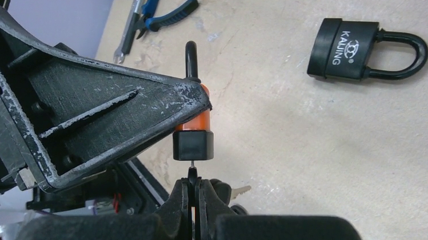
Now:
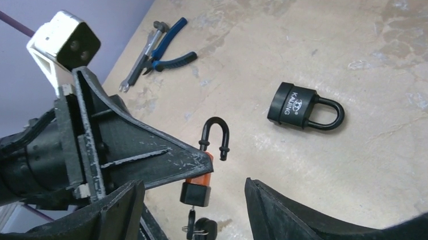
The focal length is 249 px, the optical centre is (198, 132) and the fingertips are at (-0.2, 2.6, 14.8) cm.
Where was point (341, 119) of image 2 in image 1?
[423, 60]
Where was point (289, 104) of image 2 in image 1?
[339, 49]
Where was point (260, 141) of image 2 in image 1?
[298, 103]
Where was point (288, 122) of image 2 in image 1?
[338, 75]
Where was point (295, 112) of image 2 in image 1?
[349, 60]
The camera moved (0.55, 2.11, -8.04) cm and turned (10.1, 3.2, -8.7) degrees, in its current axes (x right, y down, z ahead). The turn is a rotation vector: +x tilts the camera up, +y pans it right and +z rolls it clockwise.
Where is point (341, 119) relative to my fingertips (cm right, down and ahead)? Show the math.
In image 1: (423, 60)
Lens distortion: small
Without the rotation = (423, 60) rotated by (-10.1, -3.2, 8.7) degrees = (399, 139)
Disparity in x = 399 - 341 = 58 px
Pixels from centre = 399 - 198 = 201 px
Depth = (focal length × move right - pixels from centre × move ahead) / disparity = (249 × 0.55 - 201 × (-8.04)) / 58 = (136.95 - (-1616.04)) / 58 = 1752.99 / 58 = 30.2 cm
Right of the camera ≈ 17.5 cm
Down from the camera ≈ -1.6 cm
Offset = (right, down, depth) - fingertips = (17.5, -1.6, 30.2) - (-0.2, 2.6, 14.8) = (17.7, -4.2, 15.4) cm
Between the fingers? no
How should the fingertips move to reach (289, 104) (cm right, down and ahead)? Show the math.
In image 1: (339, 49)
Lens distortion: small
Without the rotation = (339, 49) rotated by (-10.1, -3.2, 8.7) degrees = (324, 117)
Disparity in x = 324 - 289 = 35 px
Pixels from centre = 324 - 198 = 126 px
Depth = (focal length × move right - pixels from centre × move ahead) / disparity = (249 × 0.55 - 126 × (-8.04)) / 35 = (136.95 - (-1013.04)) / 35 = 1149.99 / 35 = 32.9 cm
Right of the camera = (x - centre x) × depth / focal length = (289 - 198) × 32.9 / 249 = 12.0 cm
Down from the camera = (y - centre y) × depth / focal length = (104 - 132) × 32.9 / 249 = -3.7 cm
Offset = (right, down, depth) - fingertips = (12.0, -3.7, 32.9) - (-0.2, 2.6, 14.8) = (12.2, -6.3, 18.1) cm
Between the fingers? no
